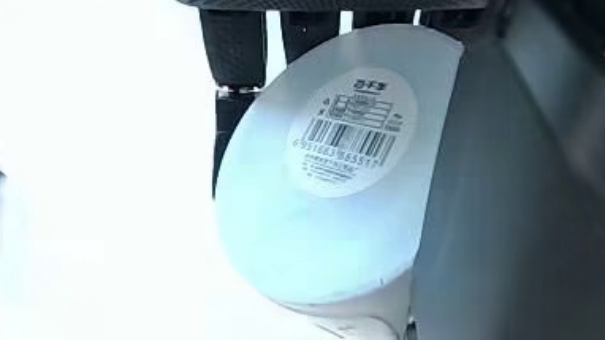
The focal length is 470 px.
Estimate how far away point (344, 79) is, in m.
0.112
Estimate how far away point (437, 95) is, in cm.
10.0
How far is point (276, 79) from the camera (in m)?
0.124
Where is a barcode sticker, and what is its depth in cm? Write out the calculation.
Position in the image: (350, 133)
Edges: (298, 186), (405, 79)
Size in pixels = sqrt((405 - 298)^2 + (186 - 79)^2) = 151 px
True size ≈ 3.3 cm
Distance = focal length * true size / size in pixels = 470 * 3.3 / 151 = 10.3 cm
